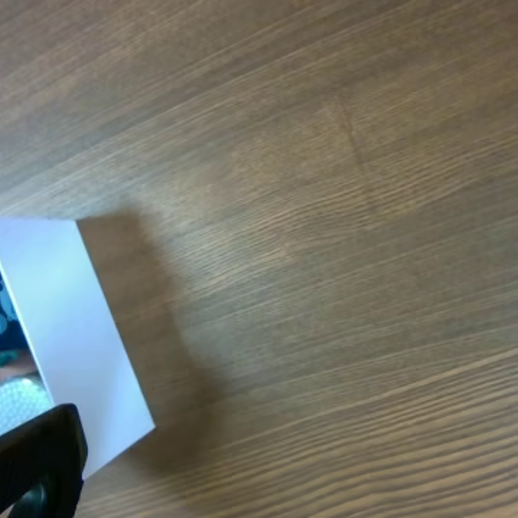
(1) How far does the camera sit from the box at 79,359 (centimeters)? Leave out the unit.
Solution: 33.8
(2) The box at 79,359 is on the left or the right of the end effector?
Solution: left
